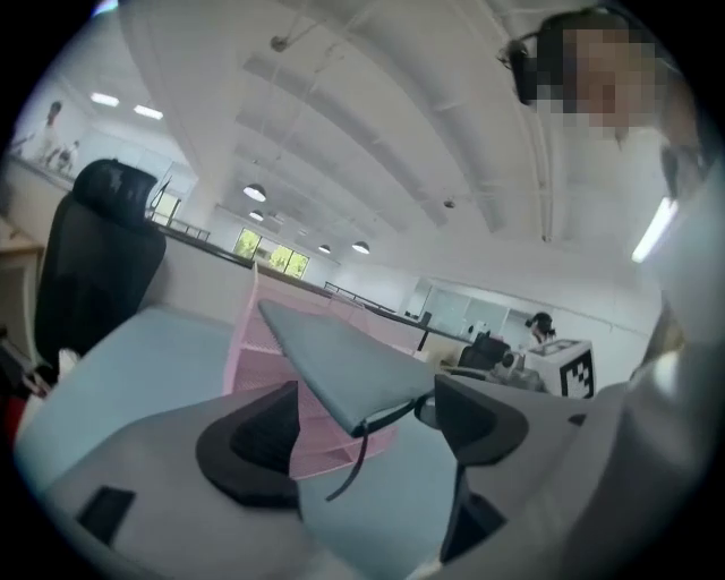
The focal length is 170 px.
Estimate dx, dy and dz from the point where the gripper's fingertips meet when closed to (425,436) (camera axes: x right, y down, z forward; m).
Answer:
(0.176, 0.392, 0.309)

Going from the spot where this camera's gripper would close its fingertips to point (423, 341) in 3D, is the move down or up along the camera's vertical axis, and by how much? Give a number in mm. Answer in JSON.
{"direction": "down", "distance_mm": 374}

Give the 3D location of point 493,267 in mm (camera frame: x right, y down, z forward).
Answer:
(2816, -549, 3240)

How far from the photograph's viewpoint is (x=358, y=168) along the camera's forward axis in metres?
3.26

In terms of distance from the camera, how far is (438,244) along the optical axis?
4219 mm

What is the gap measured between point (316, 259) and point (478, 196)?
560.7 centimetres

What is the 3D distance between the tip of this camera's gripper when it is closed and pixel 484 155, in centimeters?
328.1

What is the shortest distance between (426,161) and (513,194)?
5.423 ft

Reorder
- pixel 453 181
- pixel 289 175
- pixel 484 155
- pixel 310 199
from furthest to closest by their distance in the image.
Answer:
pixel 310 199 > pixel 289 175 > pixel 453 181 > pixel 484 155

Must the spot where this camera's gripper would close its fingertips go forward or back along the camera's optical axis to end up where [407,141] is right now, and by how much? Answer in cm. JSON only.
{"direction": "forward", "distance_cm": 214.4}

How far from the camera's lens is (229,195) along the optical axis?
176.38 inches

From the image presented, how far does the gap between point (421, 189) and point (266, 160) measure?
3.82 m

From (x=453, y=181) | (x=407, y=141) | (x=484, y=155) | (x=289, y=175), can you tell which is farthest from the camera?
(x=289, y=175)

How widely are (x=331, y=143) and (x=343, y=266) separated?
413.4 cm

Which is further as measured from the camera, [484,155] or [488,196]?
[488,196]

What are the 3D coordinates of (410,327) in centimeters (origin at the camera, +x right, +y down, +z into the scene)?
(34.6, 27.2, 127.6)

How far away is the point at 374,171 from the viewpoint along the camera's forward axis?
3233 millimetres

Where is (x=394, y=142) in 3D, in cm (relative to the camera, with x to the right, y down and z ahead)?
(50.5, -261.3, 237.1)

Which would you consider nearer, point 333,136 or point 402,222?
point 333,136

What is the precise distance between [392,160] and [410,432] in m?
3.85

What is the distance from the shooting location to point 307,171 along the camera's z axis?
356.5 cm

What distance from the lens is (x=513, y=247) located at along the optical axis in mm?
2956

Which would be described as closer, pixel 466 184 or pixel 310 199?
pixel 466 184

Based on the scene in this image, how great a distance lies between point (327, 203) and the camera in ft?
14.96

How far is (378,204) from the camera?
13.778ft

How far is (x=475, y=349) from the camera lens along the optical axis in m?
1.41

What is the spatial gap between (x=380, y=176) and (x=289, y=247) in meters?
4.49
